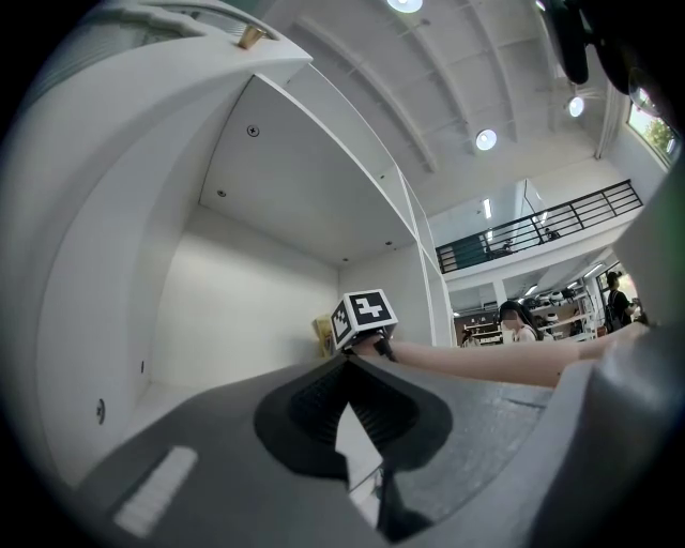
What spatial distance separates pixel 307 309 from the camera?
1.219 ft

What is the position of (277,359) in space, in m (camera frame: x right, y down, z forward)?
(-0.132, 0.166, 0.287)

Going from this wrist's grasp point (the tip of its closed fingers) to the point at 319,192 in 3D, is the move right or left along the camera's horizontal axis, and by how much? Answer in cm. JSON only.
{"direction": "left", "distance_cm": 4.5}

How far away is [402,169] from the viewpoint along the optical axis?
3.27m

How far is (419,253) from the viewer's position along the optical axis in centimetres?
33.5

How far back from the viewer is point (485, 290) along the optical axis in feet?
10.10

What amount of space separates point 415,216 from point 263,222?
631 millimetres

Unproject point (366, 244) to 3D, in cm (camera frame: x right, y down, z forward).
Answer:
(5.1, -7.1, 36.4)

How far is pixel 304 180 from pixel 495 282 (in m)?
4.12

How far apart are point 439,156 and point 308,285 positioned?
4.27 meters

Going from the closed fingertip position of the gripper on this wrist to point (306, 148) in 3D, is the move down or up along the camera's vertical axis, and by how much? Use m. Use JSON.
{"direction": "up", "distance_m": 0.207}

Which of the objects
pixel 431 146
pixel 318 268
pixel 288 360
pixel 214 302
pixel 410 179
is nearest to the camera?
pixel 214 302

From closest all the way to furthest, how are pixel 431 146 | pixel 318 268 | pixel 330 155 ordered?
pixel 330 155 → pixel 318 268 → pixel 431 146

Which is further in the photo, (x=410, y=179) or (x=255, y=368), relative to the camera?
(x=410, y=179)

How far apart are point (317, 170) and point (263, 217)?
14.6cm

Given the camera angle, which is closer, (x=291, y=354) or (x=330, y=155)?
(x=330, y=155)

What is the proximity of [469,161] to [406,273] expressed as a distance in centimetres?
454.4

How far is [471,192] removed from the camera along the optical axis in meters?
3.47

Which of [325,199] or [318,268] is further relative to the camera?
[318,268]

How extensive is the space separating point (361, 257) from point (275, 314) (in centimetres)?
24.8

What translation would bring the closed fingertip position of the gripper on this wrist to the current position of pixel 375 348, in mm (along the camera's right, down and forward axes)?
(35, 47, 99)

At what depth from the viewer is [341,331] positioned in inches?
9.09

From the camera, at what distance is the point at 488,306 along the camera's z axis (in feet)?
11.04

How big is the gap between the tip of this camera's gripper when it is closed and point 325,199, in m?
0.22

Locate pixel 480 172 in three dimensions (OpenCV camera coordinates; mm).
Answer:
(3379, -2565, 2910)

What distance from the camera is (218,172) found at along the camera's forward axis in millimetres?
176

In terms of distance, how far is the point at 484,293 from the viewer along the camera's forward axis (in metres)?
3.19
